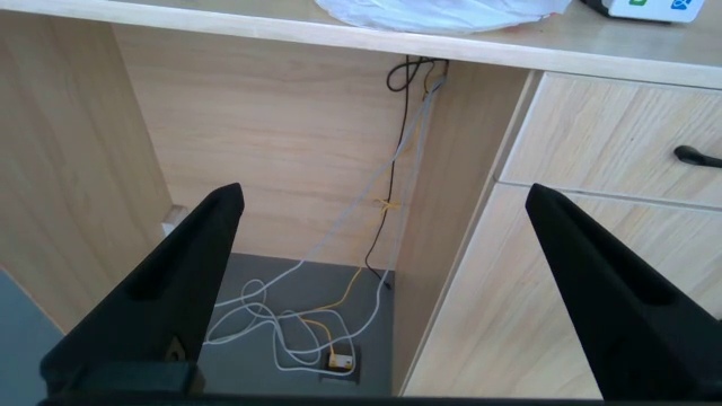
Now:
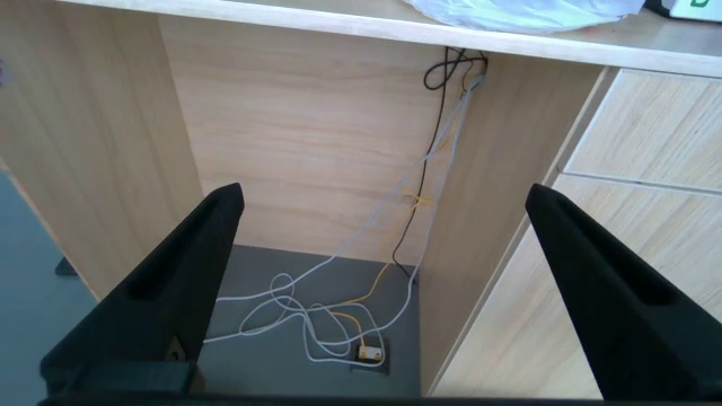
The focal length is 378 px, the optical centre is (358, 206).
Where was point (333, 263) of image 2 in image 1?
[304, 268]
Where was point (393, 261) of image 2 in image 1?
[365, 265]
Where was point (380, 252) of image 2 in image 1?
[352, 256]
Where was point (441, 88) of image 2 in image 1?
[404, 90]
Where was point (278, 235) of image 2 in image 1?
[250, 240]
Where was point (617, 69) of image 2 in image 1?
[541, 72]
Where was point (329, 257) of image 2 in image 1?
[299, 262]
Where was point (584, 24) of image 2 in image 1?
[499, 24]
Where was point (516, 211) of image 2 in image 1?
[463, 220]
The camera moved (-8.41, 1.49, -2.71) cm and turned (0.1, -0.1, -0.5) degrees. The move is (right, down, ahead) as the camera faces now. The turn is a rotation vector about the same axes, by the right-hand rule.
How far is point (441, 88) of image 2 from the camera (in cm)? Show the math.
Same point in image 1: (404, 90)
Lens distortion: small
Corrected for the turn = (404, 90) rotated by (-0.1, 0.1, 0.5) degrees = (406, 91)
Disparity in x = 406 − 441 = -35 px
Pixels from centre = 406 − 358 = 48 px
Depth = (focal length × move right − pixels from centre × move ahead) ÷ disparity = (378 × (-8.41) − 48 × (-2.71)) ÷ (-35) = (-3178.98 − (-130.08)) ÷ (-35) = -3048.9 ÷ (-35) = 87.1 cm
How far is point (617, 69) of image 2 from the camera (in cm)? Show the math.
Same point in image 1: (541, 72)
Lens distortion: small
Corrected for the turn = (541, 72) rotated by (-0.1, 0.1, 0.5) degrees = (543, 74)
Disparity in x = 543 − 617 = -74 px
Pixels from centre = 543 − 358 = 185 px
Depth = (focal length × move right − pixels from centre × move ahead) ÷ disparity = (378 × (-8.41) − 185 × (-2.71)) ÷ (-74) = (-3178.98 − (-501.35)) ÷ (-74) = -2677.63 ÷ (-74) = 36.2 cm
